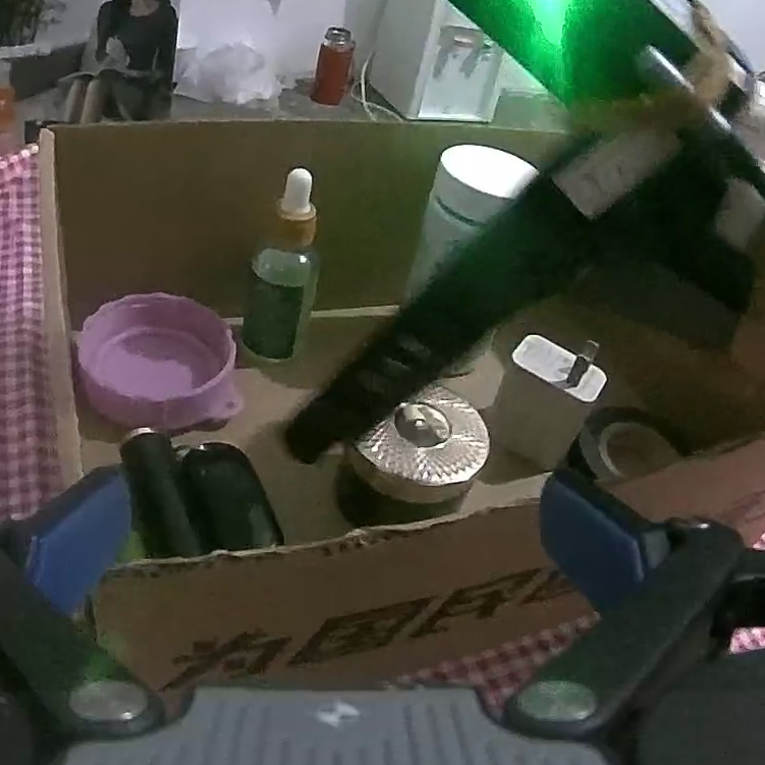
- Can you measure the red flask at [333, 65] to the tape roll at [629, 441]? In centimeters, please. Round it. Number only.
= 155
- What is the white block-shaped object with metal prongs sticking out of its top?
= A plug-in power adapter
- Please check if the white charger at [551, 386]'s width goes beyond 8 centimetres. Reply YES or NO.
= NO.
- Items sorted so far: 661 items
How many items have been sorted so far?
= 661 items
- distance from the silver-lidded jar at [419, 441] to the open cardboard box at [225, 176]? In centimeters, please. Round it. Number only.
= 15
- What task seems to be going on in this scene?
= A gripper seems to be picking up or placing small items in a cardboard box.
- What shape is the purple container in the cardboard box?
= It is round, like a shallow bowl.
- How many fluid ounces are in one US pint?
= 16 fluid ounces
